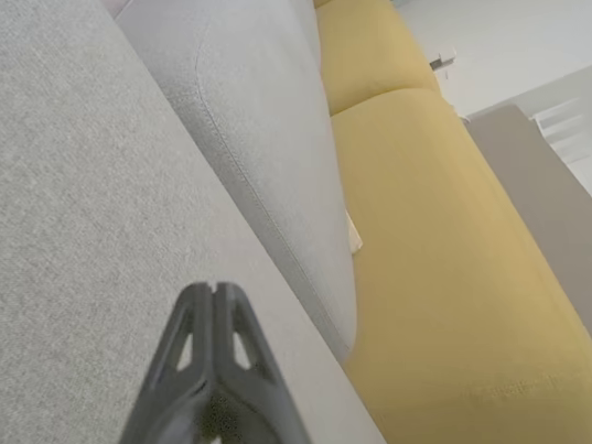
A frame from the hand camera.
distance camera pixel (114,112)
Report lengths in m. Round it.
0.30 meters

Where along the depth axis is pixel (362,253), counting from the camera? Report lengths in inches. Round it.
46 inches

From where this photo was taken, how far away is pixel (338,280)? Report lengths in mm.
871 millimeters

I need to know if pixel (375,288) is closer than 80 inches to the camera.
Yes

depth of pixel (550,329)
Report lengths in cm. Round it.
89 centimeters

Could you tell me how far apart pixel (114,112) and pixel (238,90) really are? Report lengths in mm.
410 millimeters

